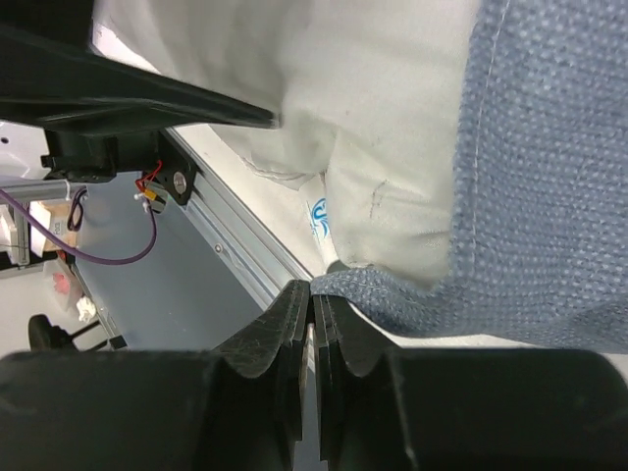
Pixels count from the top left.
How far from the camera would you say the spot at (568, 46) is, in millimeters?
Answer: 83 millimeters.
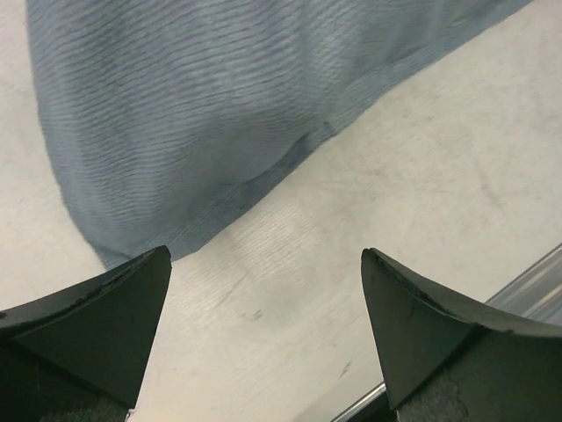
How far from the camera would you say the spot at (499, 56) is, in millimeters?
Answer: 318 millimeters.
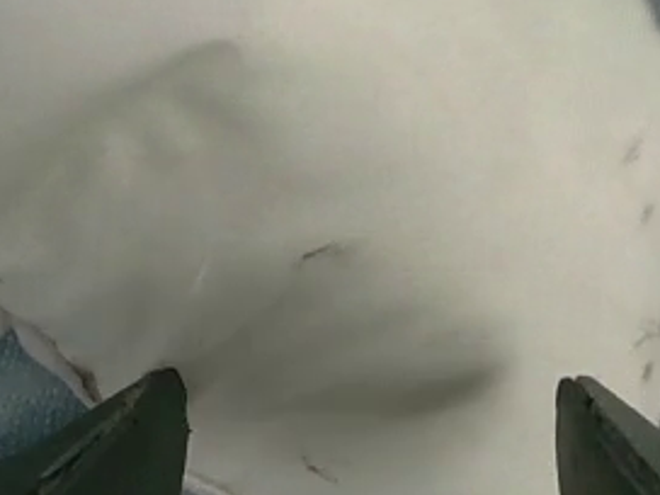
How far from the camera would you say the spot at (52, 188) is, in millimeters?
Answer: 135 millimeters.
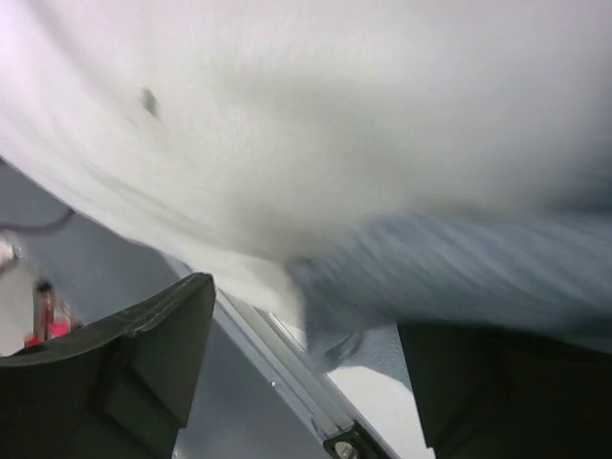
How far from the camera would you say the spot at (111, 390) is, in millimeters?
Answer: 71 millimeters.
